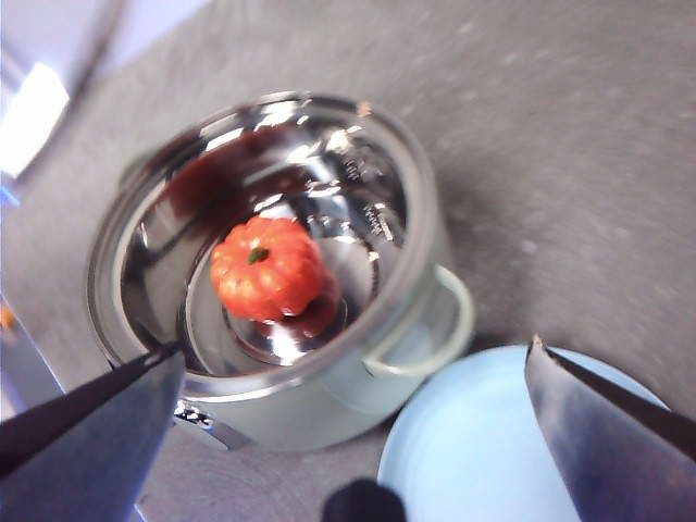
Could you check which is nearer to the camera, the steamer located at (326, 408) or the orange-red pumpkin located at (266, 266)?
The steamer.
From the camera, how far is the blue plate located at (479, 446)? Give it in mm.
338 millimetres.
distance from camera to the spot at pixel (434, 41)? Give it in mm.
578 millimetres.
